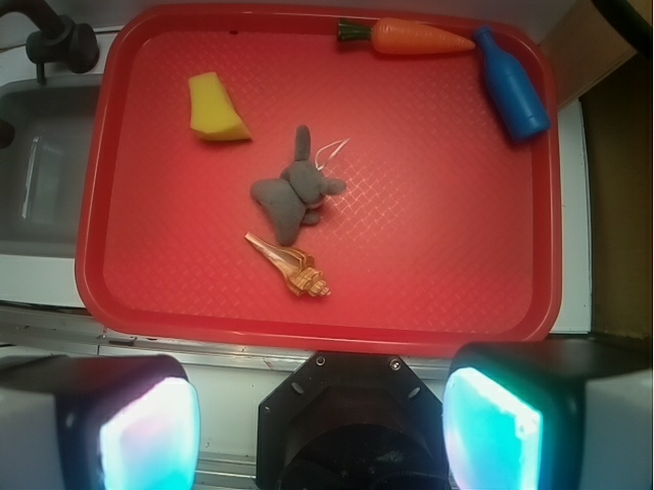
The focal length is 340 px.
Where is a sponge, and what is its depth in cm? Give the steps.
Pixel: (217, 108)
Edge pixels: (191, 78), (226, 141)
Apparent span = sqrt((226 - 191)^2 + (141 - 78)^2) = 72 px
Real span ≈ 6.1 cm
Depth = focal length * real span / apparent span = 340 * 6.1 / 72 = 28.8 cm
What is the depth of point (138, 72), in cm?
31.2
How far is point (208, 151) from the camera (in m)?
0.302
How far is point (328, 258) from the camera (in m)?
0.291
